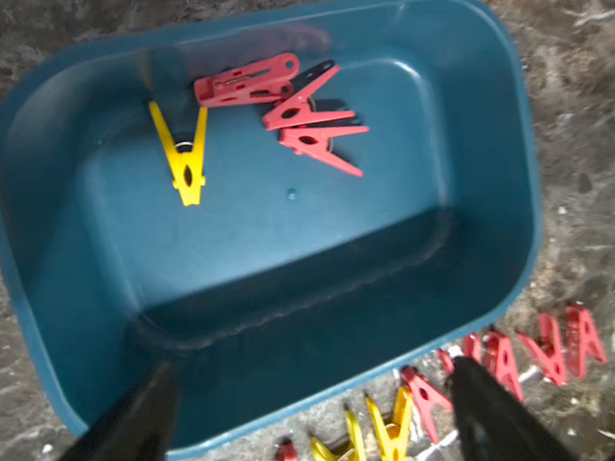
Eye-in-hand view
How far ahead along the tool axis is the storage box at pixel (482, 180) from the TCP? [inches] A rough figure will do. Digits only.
5
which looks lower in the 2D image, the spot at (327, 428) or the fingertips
The spot at (327, 428).
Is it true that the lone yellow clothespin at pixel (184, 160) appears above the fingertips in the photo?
Yes.
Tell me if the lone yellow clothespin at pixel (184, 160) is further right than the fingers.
No.
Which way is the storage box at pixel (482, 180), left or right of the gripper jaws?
right
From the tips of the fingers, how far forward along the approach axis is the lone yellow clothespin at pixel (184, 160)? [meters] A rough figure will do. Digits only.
0.11
